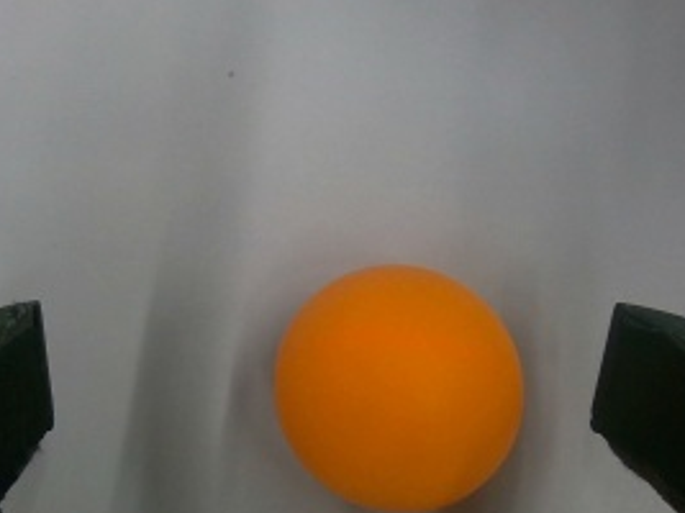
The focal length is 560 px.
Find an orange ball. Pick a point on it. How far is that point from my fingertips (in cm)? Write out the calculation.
Where the fingertips would meet: at (319, 321), depth: about 11.4 cm
Orange ball: at (398, 388), depth: about 7.7 cm
Forward = object depth - fingertip depth = 7.7 - 11.4 = -3.7 cm
Right of the fingertips: about 0.8 cm
Down from the fingertips: about 0.7 cm
Total distance = sqrt(forward^2 + right^2 + down^2) = sqrt((-3.7)^2 + 0.8^2 + 0.7^2) = 3.8 cm
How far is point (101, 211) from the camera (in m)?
0.126
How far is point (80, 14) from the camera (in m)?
0.132
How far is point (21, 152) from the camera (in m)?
0.129
